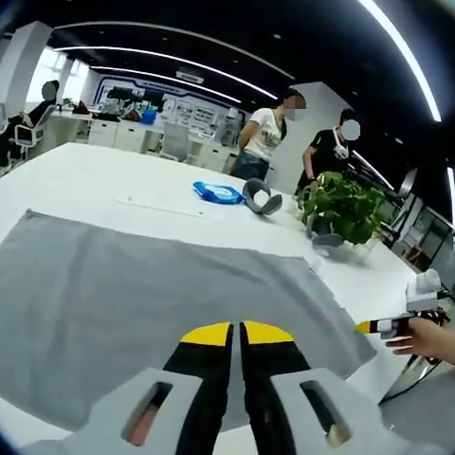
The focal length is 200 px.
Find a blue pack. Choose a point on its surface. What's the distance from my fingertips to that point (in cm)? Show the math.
Where the fingertips would meet: at (239, 308), depth ≈ 12.4 cm
Blue pack: at (214, 193), depth ≈ 66.7 cm
Ahead = object depth − fingertip depth = 66.7 − 12.4 = 54.3 cm
Right of the fingertips ≈ -9.5 cm
Down from the fingertips ≈ -17.5 cm
Total distance = √(ahead² + right² + down²) = √(54.3² + (-9.5)² + (-17.5)²) = 57.8 cm
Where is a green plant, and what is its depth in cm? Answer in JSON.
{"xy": [344, 204], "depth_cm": 67.8}
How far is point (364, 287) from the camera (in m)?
0.56
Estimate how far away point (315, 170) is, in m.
1.56
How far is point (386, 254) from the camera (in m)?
1.16
